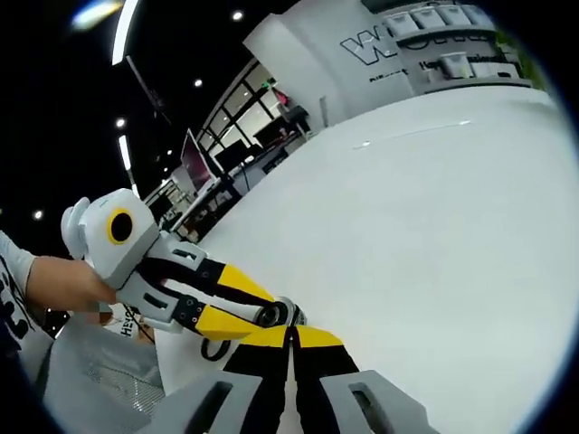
the point at (177, 150) or the point at (384, 329) farther away = the point at (177, 150)
the point at (354, 340) or the point at (398, 193) farther away = the point at (398, 193)
the point at (300, 121) or the point at (352, 103) farther away = the point at (300, 121)
the point at (359, 332) z distance from camera = 11 cm
est. distance the point at (359, 332) to the point at (300, 121) = 245 cm
